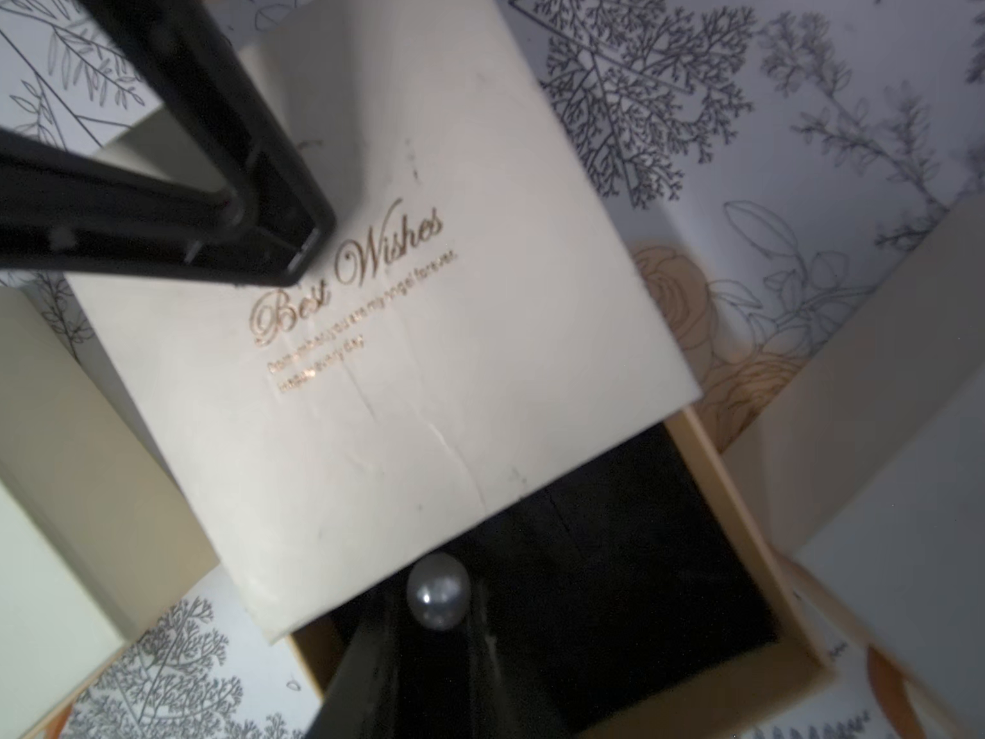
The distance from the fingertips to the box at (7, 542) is 9 centimetres.
